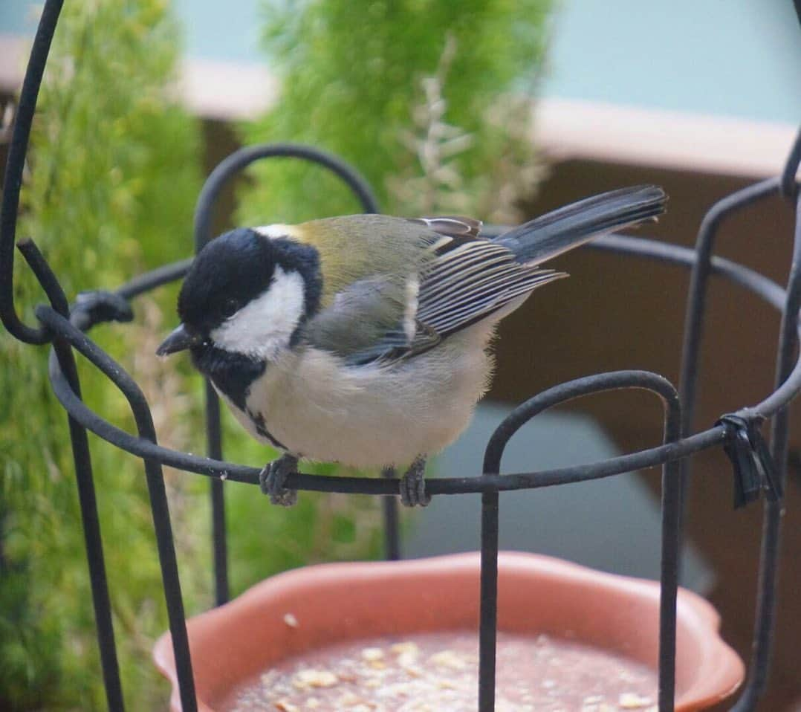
How wide is the black cable tie at pixel (750, 461) from the gripper's point of view in mm? Number only. 8
Need to know how long the orange plastic dish is before moving on. I need it in mm. Number only. 147
closest to cam between the bird and the black cable tie at pixel (750, 461)? black cable tie
